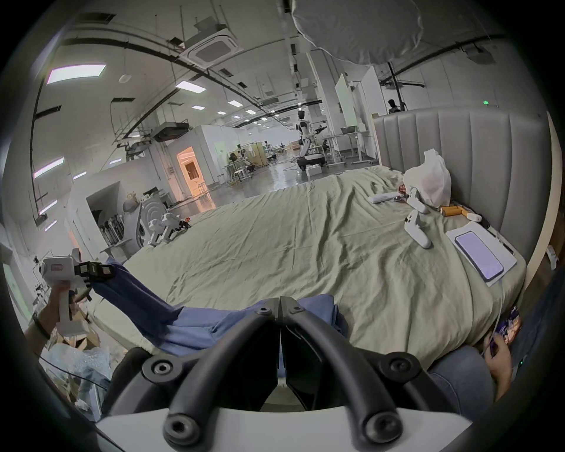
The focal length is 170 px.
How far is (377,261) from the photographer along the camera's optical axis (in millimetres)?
348

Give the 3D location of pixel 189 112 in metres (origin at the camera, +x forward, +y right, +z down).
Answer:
(5.504, -4.113, -5.017)

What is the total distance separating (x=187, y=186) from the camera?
21.730ft

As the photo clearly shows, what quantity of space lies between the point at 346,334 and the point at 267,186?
395.4 centimetres

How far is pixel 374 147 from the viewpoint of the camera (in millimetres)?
2990

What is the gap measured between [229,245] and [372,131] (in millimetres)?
3573

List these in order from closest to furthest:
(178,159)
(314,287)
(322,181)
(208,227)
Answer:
(314,287), (208,227), (322,181), (178,159)

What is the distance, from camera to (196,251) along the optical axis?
0.677 meters

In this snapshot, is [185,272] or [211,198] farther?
[211,198]

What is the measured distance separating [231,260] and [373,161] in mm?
3596

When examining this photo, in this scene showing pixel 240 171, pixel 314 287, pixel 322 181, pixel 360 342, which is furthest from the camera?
pixel 240 171

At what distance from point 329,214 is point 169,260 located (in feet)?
2.481

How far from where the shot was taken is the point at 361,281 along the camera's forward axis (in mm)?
320

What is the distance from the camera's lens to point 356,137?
3.344 metres

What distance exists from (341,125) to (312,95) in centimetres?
237.1

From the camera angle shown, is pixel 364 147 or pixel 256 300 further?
pixel 364 147

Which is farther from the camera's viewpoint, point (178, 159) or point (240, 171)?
point (178, 159)

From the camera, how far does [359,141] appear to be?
378.5 centimetres

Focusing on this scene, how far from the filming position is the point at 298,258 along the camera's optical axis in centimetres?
45.2

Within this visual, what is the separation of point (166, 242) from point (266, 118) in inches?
280.29

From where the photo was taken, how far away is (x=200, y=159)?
6310mm

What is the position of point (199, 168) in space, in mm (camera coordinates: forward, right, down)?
(6467, -3646, -2548)

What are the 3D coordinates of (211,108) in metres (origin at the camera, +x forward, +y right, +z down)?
(5.778, -3.138, -5.202)
